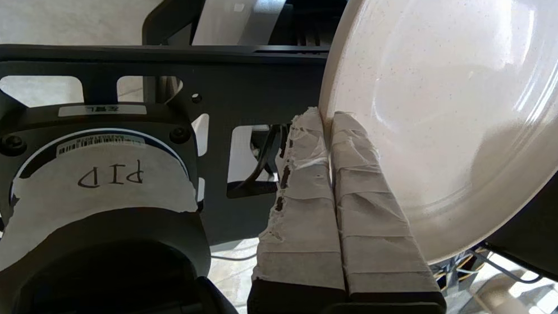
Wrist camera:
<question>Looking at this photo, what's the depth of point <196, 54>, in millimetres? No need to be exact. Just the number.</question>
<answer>208</answer>
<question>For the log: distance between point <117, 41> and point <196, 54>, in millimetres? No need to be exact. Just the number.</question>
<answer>498</answer>
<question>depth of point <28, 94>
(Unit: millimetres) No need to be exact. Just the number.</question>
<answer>625</answer>
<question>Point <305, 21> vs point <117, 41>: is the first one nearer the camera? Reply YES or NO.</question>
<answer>YES.</answer>
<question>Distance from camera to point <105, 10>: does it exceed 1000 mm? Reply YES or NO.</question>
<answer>NO.</answer>
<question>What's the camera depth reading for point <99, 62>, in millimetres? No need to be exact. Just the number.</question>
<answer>191</answer>
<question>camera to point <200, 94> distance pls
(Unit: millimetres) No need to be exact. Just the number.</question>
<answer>223</answer>
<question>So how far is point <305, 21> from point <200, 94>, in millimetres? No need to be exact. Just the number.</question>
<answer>323</answer>
